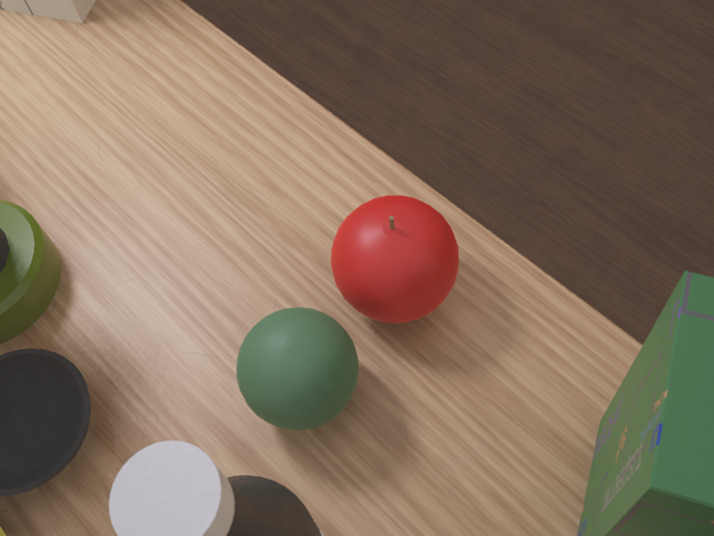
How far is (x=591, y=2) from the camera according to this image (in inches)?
56.98

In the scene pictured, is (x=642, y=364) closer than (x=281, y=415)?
Yes

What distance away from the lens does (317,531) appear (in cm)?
29.8

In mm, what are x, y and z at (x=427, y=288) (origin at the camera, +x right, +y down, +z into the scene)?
(39, 11, 441)

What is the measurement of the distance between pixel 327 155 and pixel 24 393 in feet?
0.801

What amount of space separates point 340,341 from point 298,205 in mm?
139

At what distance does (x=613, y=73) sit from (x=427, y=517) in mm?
1113

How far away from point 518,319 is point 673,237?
0.816m

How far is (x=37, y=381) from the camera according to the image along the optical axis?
479 mm

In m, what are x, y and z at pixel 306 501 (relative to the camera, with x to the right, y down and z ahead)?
(-0.027, 0.127, 0.440)

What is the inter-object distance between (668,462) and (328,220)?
0.305 metres

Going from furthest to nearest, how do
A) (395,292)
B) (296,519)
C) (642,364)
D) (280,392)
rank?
1. (395,292)
2. (280,392)
3. (642,364)
4. (296,519)

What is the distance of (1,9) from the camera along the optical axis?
25.52 inches

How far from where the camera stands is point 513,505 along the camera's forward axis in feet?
1.411

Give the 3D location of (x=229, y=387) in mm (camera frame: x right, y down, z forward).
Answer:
(-75, 70, 476)

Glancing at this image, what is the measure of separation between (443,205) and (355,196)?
58 mm

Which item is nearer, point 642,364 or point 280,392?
point 642,364

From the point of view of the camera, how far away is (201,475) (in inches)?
8.49

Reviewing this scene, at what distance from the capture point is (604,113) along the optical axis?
4.345ft

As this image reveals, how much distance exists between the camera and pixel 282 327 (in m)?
0.420

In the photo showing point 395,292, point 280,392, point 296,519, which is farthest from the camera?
point 395,292

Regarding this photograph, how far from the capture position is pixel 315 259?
0.513 metres

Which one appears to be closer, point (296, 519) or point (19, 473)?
point (296, 519)
